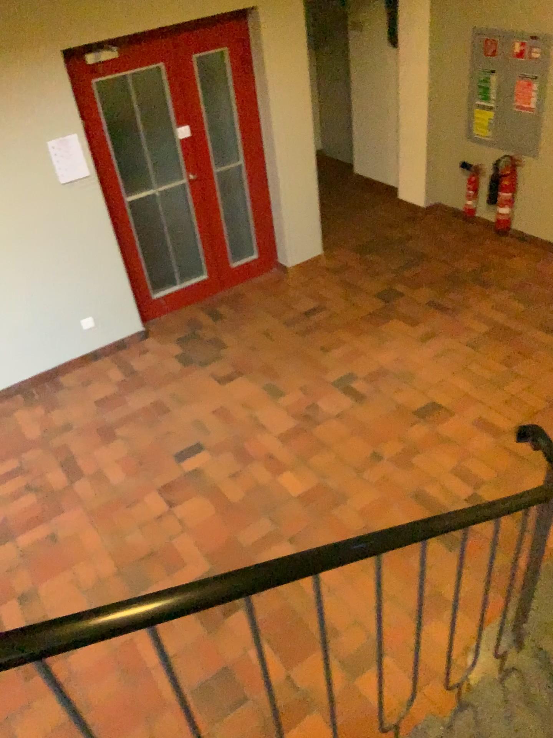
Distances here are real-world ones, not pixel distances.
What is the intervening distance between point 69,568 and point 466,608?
2.08 m

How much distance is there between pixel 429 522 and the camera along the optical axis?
1374 mm

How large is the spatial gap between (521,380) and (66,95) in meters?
3.58

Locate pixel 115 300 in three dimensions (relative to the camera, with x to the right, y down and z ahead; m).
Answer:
(-1.28, -0.49, 4.94)

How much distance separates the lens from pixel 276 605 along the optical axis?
3.06 metres

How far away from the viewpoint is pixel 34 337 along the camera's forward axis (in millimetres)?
4664

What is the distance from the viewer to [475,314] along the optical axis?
498cm

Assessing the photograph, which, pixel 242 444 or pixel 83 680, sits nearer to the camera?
pixel 83 680

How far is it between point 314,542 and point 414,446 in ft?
2.98

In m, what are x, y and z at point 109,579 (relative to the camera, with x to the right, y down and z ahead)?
(-0.89, 1.17, 3.30)

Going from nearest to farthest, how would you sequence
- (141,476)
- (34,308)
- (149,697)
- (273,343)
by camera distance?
(149,697), (141,476), (34,308), (273,343)

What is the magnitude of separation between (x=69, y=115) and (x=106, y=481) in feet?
7.92

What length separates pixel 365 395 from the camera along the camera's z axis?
427cm

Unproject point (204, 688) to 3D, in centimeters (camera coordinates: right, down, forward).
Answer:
(-32, 147, 276)

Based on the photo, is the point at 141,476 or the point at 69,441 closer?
the point at 141,476

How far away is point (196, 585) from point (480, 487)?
2.77 meters

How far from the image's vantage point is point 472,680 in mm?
2262

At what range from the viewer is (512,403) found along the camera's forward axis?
4.02 meters

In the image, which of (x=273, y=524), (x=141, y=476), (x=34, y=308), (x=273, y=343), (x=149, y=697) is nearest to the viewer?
(x=149, y=697)

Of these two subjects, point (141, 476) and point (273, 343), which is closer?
point (141, 476)

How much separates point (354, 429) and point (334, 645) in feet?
4.78

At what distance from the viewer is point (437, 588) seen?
2994 mm

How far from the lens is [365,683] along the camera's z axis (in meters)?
2.65
